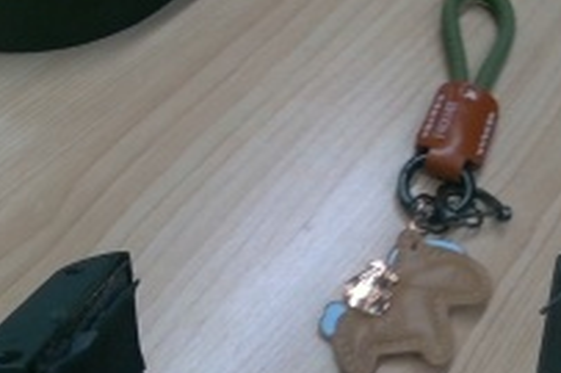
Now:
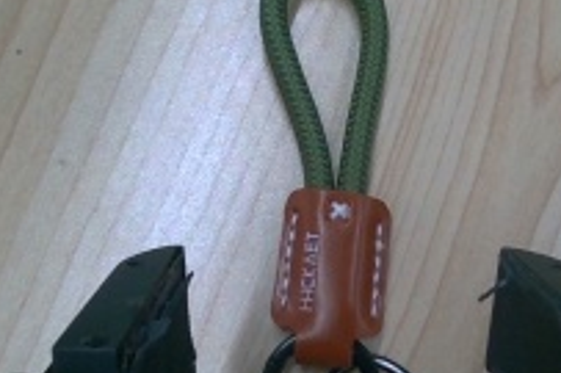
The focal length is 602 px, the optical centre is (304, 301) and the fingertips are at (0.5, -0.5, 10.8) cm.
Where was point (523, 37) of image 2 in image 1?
out of view
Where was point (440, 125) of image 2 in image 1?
[536, 89]
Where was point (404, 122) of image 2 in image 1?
[514, 82]
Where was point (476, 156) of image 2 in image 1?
[555, 109]
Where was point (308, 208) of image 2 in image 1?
[451, 90]
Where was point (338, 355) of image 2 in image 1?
[453, 169]
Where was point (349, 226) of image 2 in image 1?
[474, 104]
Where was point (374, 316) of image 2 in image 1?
[480, 154]
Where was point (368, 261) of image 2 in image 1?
[482, 125]
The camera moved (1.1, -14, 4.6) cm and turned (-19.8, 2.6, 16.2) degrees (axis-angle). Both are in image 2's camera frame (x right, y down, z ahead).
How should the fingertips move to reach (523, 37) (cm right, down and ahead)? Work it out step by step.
In image 1: out of view, so can't triangulate
Estimated depth ≈ 15.5 cm
Right of the camera = (x − centre x) × depth ÷ focal length = (523 − 304) × 15.5 ÷ 602 = 5.6 cm
Down from the camera = (y − centre y) × depth ÷ focal length = (37 − 301) × 15.5 ÷ 602 = -6.8 cm
Offset = (right, down, depth) − fingertips = (5.6, -6.8, 15.5) − (0.5, -0.5, 10.8) = (5.1, -6.3, 4.7) cm
Between the fingers? no
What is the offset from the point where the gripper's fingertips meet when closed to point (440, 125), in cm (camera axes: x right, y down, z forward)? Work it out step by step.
In image 1: (536, 89)
Lens distortion: small
Without the rotation = (536, 89) rotated by (19.8, -2.6, -16.2) degrees = (440, -253)
Disparity in y = -253 − 125 = -378 px
Pixels from centre = -253 − 301 = -554 px
Depth = (focal length × move down − pixels from centre × move ahead) ÷ disparity = (602 × (-14) − (-554) × 4.6) ÷ (-378) = (-8428 − (-2548.4)) ÷ (-378) = -5879.6 ÷ (-378) = 15.6 cm
Right of the camera = (x − centre x) × depth ÷ focal length = (440 − 304) × 15.6 ÷ 602 = 3.5 cm
Down from the camera = (y − centre y) × depth ÷ focal length = (125 − 301) × 15.6 ÷ 602 = -4.6 cm
Offset = (right, down, depth) − fingertips = (3.5, -4.6, 15.6) − (0.5, -0.5, 10.8) = (3.0, -4.1, 4.8) cm
Between the fingers? no
